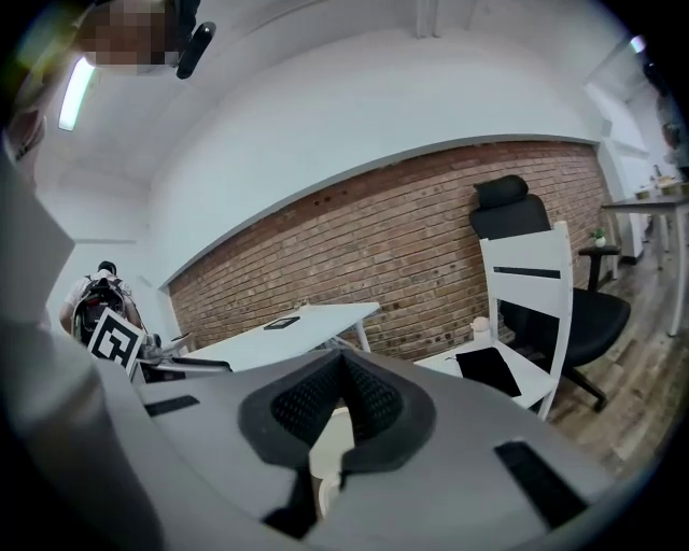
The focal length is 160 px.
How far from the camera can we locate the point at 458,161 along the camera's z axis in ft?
2.499

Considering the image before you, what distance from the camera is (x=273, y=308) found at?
1093 millimetres

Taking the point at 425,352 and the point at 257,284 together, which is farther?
the point at 257,284

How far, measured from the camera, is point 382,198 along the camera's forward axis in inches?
34.95

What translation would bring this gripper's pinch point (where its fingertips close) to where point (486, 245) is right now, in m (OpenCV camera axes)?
(0.542, -0.156, 0.392)

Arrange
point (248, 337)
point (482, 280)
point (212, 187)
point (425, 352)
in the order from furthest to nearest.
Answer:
point (212, 187), point (425, 352), point (482, 280), point (248, 337)

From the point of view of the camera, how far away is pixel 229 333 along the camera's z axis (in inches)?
48.24

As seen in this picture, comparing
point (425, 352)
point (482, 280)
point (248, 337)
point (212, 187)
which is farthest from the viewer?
point (212, 187)

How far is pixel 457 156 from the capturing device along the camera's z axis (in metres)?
0.758

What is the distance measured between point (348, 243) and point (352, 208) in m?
0.218

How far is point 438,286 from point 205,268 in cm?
191.2

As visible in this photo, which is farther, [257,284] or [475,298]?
[257,284]

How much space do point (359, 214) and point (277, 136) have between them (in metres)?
0.801

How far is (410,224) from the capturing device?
2.841ft

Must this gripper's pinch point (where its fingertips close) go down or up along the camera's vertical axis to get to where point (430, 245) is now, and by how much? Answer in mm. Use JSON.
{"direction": "up", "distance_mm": 206}

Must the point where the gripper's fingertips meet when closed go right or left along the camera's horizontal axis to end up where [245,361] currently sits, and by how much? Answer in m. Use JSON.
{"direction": "left", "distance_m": 0.287}

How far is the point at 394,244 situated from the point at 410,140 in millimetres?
599

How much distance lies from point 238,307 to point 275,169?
1.078 meters

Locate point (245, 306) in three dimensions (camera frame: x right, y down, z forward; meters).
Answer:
(-0.795, 0.266, 1.152)

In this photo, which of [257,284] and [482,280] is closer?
[482,280]

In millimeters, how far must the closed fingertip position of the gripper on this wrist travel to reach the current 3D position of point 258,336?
672

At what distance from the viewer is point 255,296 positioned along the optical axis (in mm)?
1122

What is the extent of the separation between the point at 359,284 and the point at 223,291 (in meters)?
1.172

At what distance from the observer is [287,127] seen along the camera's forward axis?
83.2 cm

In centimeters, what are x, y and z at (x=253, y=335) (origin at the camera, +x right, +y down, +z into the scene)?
(-43.2, 29.2, 66.7)

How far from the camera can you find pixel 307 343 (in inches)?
16.09

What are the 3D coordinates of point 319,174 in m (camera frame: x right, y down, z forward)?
(-0.151, -0.553, 0.822)
